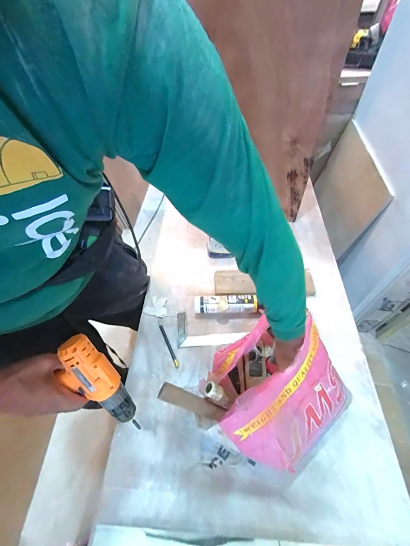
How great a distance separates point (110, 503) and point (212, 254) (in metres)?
0.657

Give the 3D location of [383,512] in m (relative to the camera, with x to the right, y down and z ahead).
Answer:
(0.322, 0.433, 0.455)

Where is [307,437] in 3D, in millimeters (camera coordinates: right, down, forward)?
(187, 301, 460)

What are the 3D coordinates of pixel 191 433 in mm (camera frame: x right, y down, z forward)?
(-31, 353, 552)

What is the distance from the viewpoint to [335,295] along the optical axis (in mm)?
743

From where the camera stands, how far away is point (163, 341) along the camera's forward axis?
27.05 inches

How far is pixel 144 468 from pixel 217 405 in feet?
0.749

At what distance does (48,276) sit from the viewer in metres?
0.356

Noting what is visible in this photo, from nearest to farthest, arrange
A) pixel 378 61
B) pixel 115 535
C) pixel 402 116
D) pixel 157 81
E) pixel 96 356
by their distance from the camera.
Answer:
pixel 157 81 < pixel 96 356 < pixel 115 535 < pixel 402 116 < pixel 378 61

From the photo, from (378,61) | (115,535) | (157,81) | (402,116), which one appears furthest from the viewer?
(378,61)

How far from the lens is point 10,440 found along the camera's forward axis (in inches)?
36.32

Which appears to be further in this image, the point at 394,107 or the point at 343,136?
the point at 343,136

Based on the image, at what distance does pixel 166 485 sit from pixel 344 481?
0.348 m

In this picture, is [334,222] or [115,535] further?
[334,222]

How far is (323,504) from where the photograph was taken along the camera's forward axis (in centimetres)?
46.8

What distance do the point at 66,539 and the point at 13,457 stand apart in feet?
1.063

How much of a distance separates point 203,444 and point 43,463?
858 mm

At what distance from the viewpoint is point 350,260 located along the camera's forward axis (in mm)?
1118

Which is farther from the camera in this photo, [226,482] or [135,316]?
[135,316]

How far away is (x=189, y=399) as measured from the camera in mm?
446

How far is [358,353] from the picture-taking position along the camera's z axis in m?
0.624

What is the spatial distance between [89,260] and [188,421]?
1.376 ft

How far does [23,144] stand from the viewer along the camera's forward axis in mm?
175
